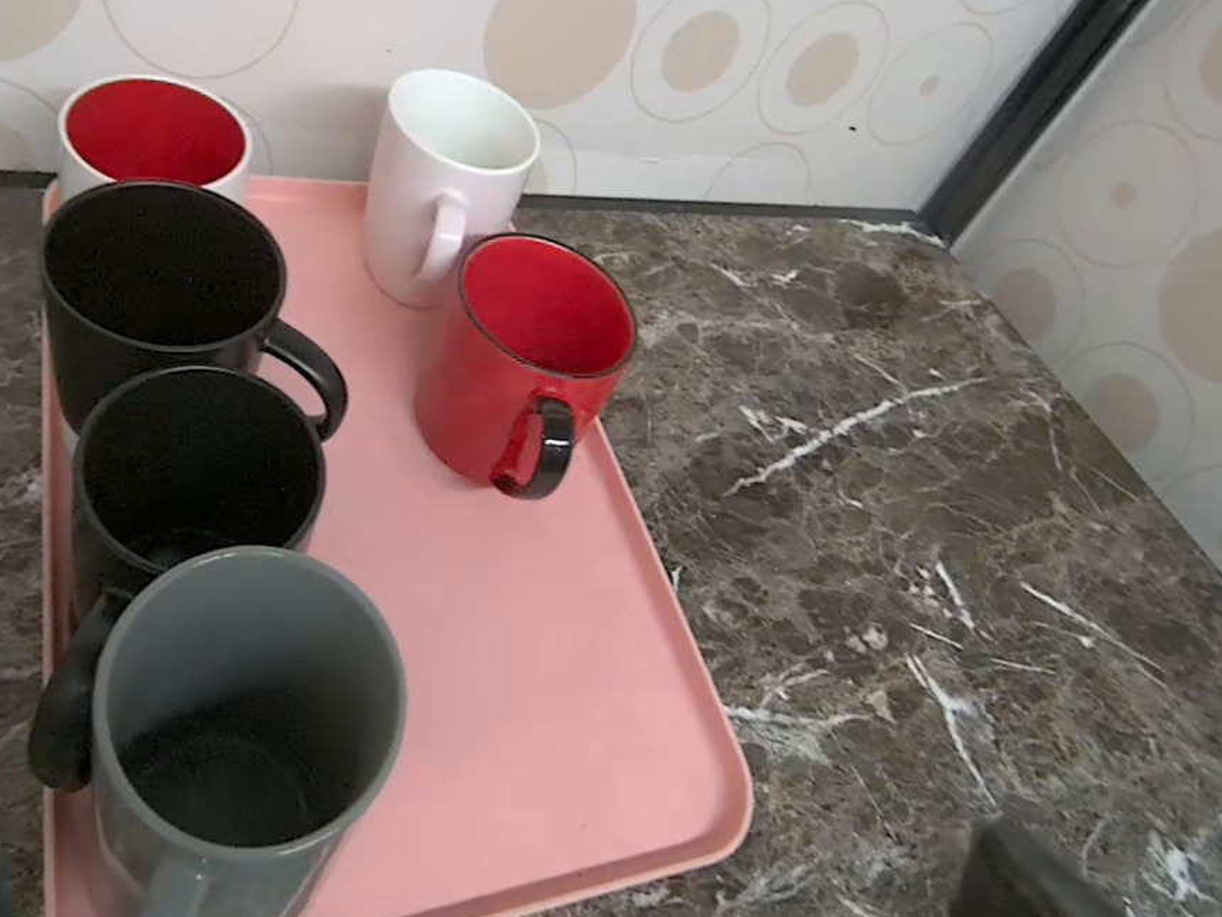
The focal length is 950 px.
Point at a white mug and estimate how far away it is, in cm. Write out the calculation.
Position in the image: (426, 188)
Edges: (370, 175), (516, 205)
Size in pixels = sqrt((516 - 370)^2 + (205 - 175)^2) = 149 px
Actual size ≈ 7.5 cm
Distance = focal length * actual size / size in pixels = 950 * 7.5 / 149 = 47.8 cm
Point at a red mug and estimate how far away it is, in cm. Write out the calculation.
Position in the image: (511, 447)
Edges: (467, 477), (571, 249)
Size in pixels = sqrt((571 - 467)^2 + (477 - 249)^2) = 251 px
Actual size ≈ 11.5 cm
Distance = focal length * actual size / size in pixels = 950 * 11.5 / 251 = 43.5 cm
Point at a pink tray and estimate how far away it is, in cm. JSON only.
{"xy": [567, 784], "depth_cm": 37.9}
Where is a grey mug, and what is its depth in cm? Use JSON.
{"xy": [248, 689], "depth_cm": 31.9}
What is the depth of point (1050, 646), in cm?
51.7
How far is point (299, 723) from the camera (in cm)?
32.0
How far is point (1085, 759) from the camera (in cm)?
47.1
